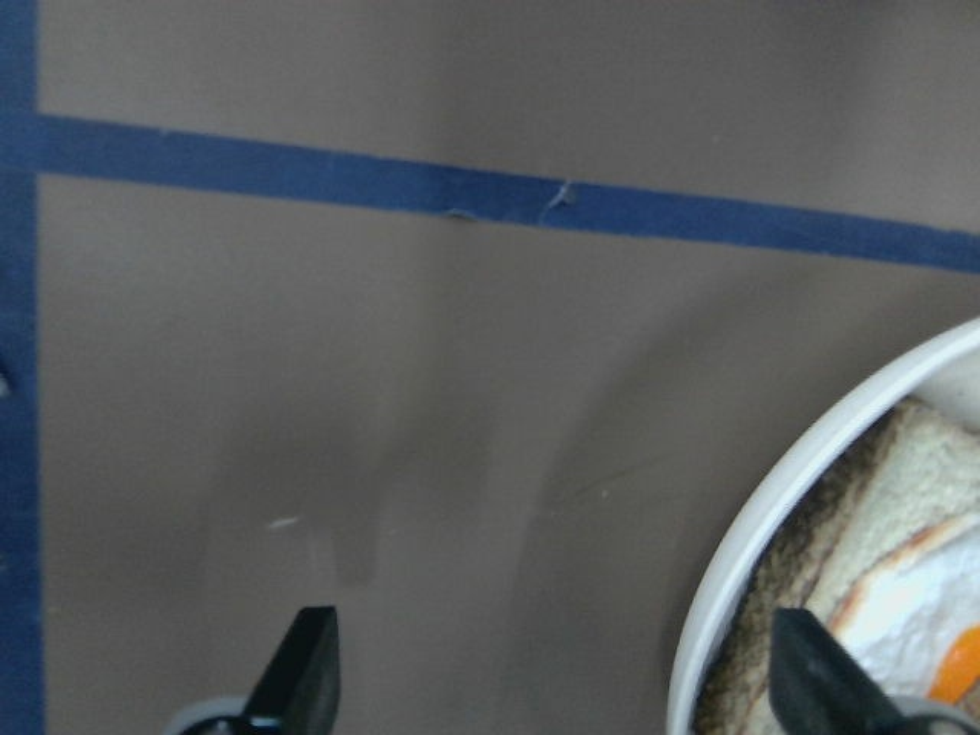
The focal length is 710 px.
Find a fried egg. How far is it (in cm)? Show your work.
Pixel: (907, 620)
Edge pixels: (904, 545), (904, 694)
Apparent size = 694 − 545 = 149 px
True size ≈ 3.9 cm
Depth = focal length × true size / apparent size = 710 × 3.9 / 149 = 18.6 cm
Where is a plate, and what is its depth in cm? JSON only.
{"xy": [951, 383], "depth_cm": 18.5}
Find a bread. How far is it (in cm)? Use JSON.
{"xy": [907, 478], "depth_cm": 17.0}
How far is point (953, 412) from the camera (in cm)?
19.1
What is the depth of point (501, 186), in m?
0.14
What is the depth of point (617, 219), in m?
0.15
